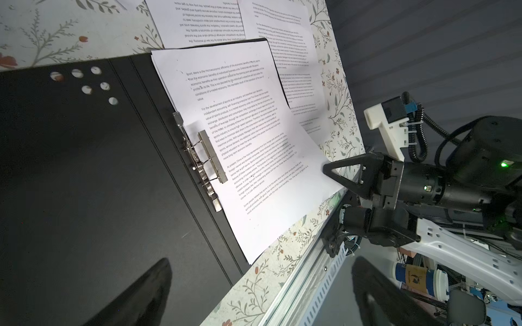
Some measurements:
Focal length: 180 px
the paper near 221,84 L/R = Left
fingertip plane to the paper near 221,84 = 24 centimeters
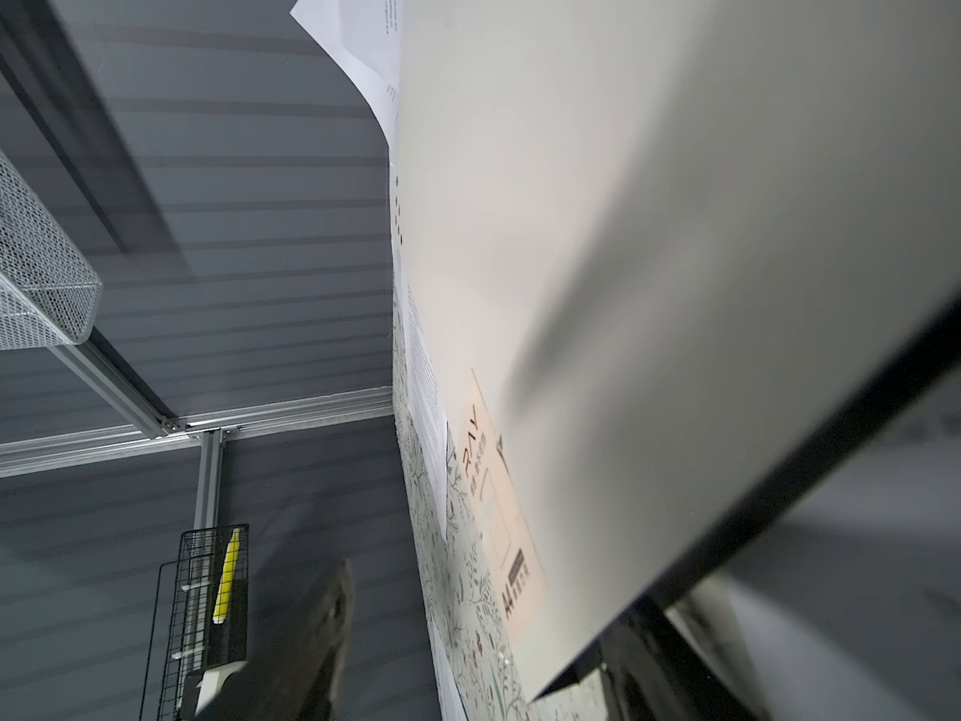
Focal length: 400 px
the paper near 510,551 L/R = Right
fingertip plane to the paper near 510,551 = 4 centimeters
